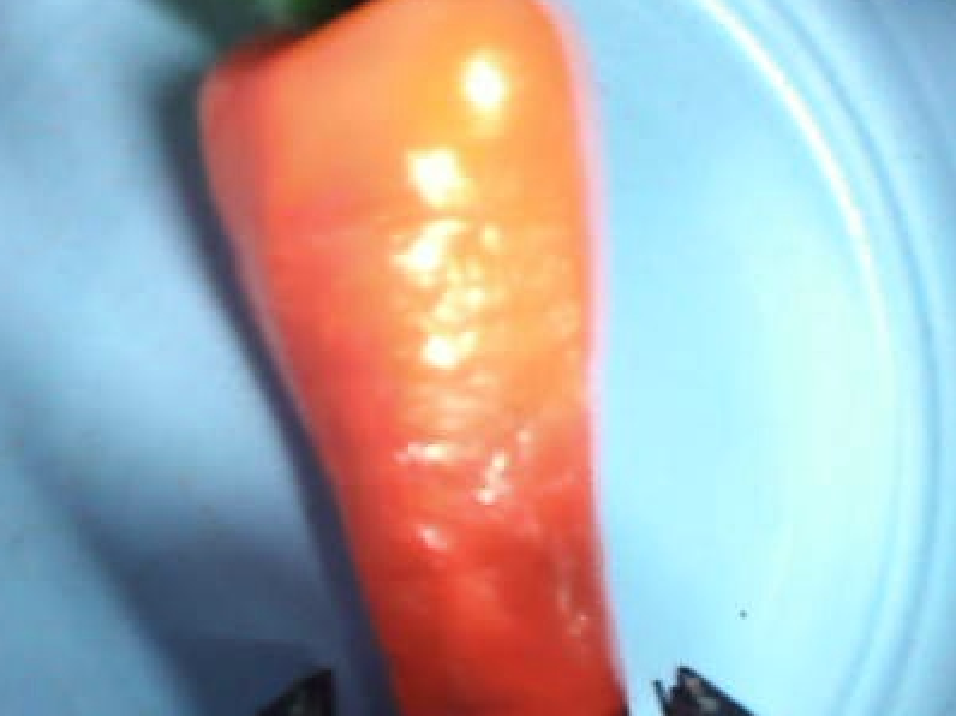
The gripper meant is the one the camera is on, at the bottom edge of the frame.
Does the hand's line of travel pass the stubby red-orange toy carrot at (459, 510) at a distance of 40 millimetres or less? yes
